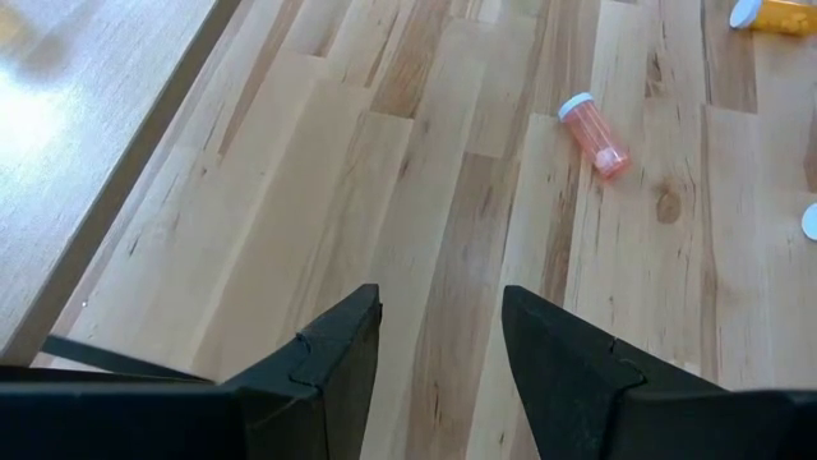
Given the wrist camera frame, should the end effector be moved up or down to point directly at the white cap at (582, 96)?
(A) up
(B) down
(A)
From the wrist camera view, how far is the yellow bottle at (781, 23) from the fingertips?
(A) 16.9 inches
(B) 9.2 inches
(A)
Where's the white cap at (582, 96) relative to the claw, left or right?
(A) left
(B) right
(B)
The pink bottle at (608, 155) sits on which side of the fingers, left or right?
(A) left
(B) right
(B)
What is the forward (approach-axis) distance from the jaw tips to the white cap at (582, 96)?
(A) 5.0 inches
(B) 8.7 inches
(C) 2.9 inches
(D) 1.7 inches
(B)
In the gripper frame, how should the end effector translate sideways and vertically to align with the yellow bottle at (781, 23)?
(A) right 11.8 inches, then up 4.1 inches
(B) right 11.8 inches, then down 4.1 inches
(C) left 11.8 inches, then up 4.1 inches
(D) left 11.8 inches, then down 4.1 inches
(A)
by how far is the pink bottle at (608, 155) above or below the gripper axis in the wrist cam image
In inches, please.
up 0.3 inches
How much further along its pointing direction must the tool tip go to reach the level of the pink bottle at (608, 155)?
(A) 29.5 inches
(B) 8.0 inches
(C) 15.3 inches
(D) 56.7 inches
(B)
